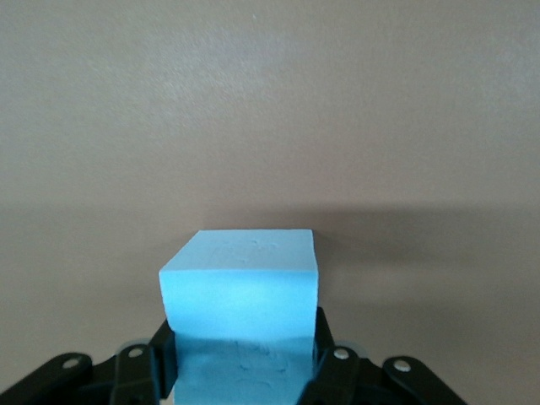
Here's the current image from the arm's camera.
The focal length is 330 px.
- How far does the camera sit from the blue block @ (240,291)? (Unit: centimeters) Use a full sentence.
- The camera is separated from the blue block @ (240,291) by 12.5 cm.
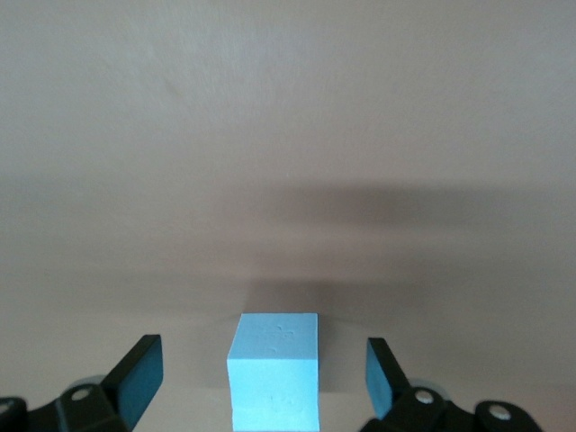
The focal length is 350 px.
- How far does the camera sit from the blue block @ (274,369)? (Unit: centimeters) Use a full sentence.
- The camera is separated from the blue block @ (274,369) by 22.3 cm.
